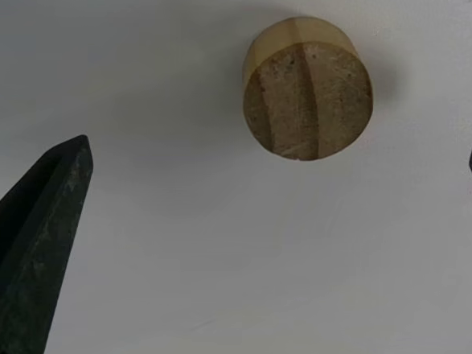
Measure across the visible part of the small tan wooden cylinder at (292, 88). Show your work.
True span ≈ 3.0 cm
Edges: (244, 88), (371, 88)
Span in the image = 371 - 244 = 127 px
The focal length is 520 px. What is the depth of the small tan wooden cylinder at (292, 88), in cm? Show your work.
Distance = focal length · true span / span in the image = 520 · 3.0 / 127 = 12.3 cm
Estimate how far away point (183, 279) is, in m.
0.186
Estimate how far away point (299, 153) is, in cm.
13.5
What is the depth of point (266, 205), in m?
0.169
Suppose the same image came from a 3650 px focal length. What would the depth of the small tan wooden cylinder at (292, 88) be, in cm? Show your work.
Distance = focal length · true span / span in the image = 3650 · 3.0 / 127 = 86.2 cm
